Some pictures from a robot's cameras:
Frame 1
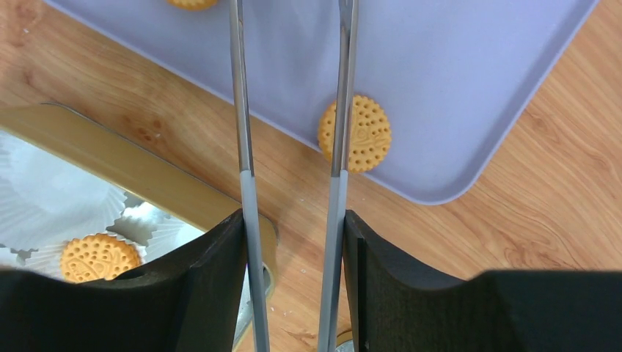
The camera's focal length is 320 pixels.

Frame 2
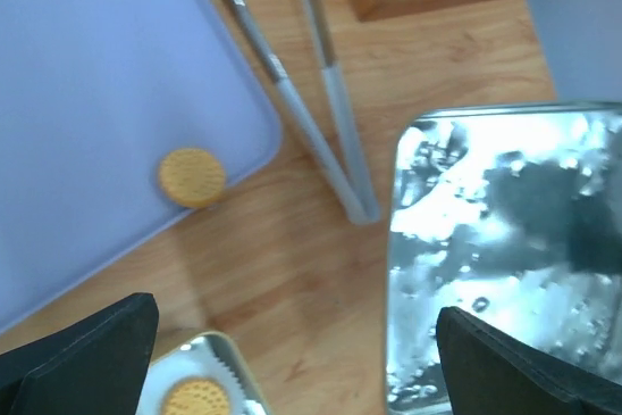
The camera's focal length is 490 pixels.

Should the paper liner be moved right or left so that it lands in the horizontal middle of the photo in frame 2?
right

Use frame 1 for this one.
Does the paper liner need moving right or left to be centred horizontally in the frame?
right

